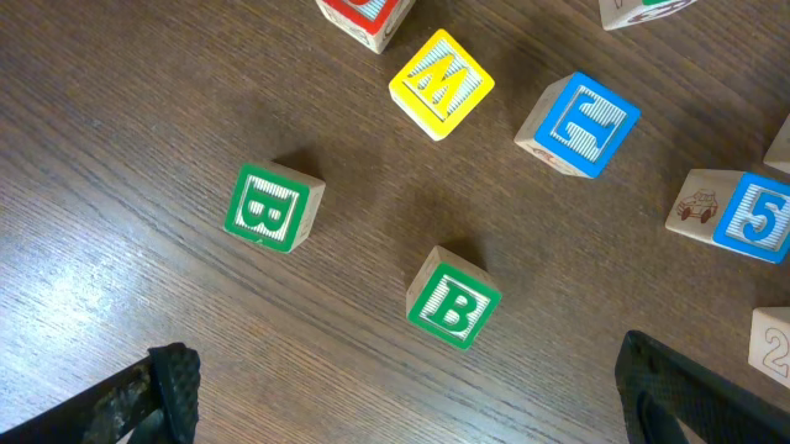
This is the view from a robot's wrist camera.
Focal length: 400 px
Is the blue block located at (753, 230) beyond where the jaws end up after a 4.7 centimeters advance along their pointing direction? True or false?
True
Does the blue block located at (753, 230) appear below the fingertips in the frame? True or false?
False
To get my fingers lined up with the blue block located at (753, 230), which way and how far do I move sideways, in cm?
Right 14 centimeters
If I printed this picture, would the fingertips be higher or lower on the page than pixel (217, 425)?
Higher
